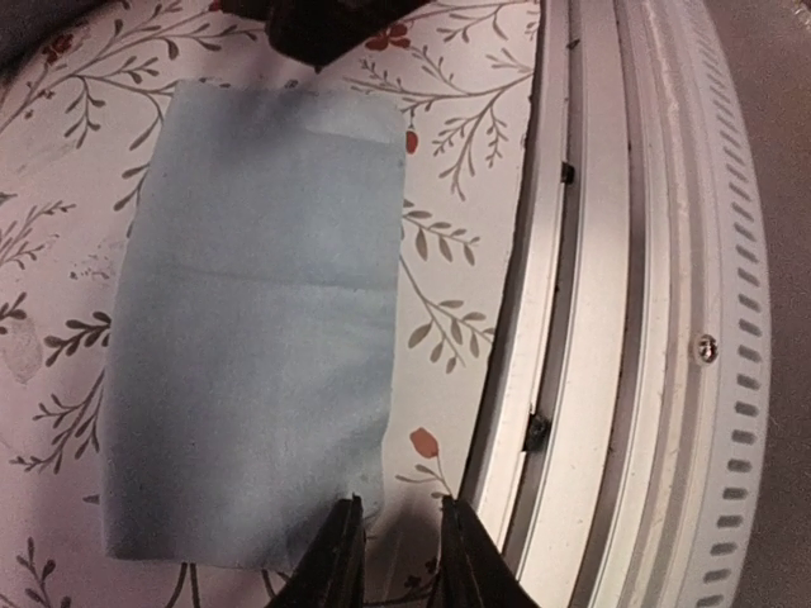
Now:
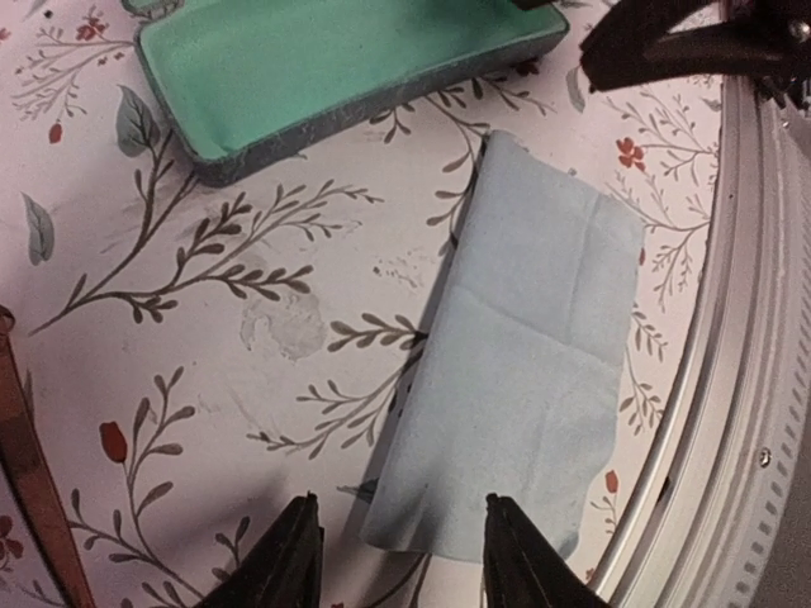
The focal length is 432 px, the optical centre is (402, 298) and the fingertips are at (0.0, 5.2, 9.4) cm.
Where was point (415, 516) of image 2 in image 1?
[149, 520]
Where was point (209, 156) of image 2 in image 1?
out of view
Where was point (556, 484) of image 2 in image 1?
[314, 463]
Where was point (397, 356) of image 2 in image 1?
[101, 354]
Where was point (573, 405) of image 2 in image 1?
[315, 358]
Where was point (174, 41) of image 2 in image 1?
out of view
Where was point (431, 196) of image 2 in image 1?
[118, 181]
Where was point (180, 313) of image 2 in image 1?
out of view
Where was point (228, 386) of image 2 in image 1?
out of view
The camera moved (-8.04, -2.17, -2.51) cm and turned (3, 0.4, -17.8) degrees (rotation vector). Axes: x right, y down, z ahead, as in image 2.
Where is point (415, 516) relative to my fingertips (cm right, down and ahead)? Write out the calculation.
Match in image 1: (149, 520)
Lens distortion: too large to triangulate
Estimated depth ≈ 11.0 cm
Right of the camera ≈ 0.4 cm
Down from the camera ≈ 6.1 cm
From the fingertips = (right, down, depth) - fingertips = (0.4, 6.1, 11.0) - (0.0, 5.2, 9.4) = (0.4, 0.9, 1.6) cm
Would closing now pinch that exact spot? maybe
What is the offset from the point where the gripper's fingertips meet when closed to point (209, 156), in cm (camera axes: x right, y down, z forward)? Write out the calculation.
Match in image 1: out of view, so can't triangulate
Estimated depth ≈ 10.7 cm
Right of the camera ≈ -5.3 cm
Down from the camera ≈ -3.9 cm
From the fingertips = (right, down, depth) - fingertips = (-5.3, -3.9, 10.7) - (0.0, 5.2, 9.4) = (-5.3, -9.1, 1.3) cm
Would closing now pinch that exact spot? no
